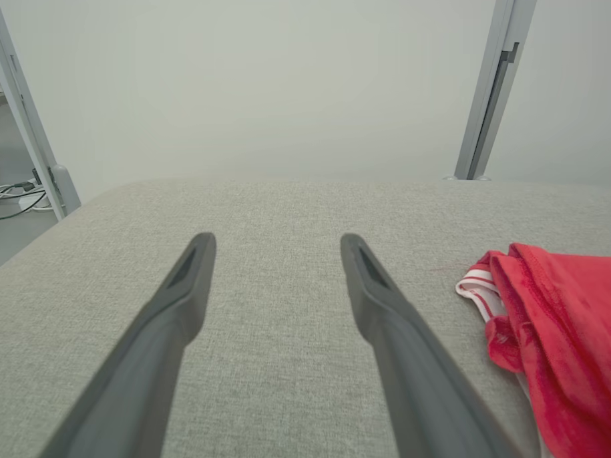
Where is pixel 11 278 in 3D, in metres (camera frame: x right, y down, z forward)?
(-0.275, 0.046, 0.285)

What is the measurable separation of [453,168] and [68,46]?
34.80 inches

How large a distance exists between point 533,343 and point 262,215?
0.254m

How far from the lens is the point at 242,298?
0.247 metres

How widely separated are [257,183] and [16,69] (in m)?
0.743

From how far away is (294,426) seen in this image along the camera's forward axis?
173 mm

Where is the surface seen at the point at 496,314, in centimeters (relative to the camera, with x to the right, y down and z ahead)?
(12.7, 5.7, 22.4)

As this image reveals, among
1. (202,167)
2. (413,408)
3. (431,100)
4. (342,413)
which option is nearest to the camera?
(413,408)

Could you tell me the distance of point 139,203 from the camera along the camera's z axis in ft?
1.318

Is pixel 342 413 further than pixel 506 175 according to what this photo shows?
No

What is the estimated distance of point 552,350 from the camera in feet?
0.552

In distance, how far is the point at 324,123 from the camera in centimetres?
69.9

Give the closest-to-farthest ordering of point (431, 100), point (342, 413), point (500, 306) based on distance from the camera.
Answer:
point (342, 413) < point (500, 306) < point (431, 100)

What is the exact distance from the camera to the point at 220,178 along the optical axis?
18.01 inches

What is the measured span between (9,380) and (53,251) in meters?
0.162

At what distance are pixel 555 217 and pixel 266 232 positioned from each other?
29.1 cm

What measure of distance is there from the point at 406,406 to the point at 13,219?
149.2 cm

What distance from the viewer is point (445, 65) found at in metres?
0.620

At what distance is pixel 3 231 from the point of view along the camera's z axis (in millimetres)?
1047

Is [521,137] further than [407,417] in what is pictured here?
Yes

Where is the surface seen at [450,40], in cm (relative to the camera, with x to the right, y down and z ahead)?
(26.6, -34.7, 59.7)

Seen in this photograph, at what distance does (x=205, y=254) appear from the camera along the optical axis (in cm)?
8.8

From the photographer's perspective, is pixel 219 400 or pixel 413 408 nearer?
pixel 413 408
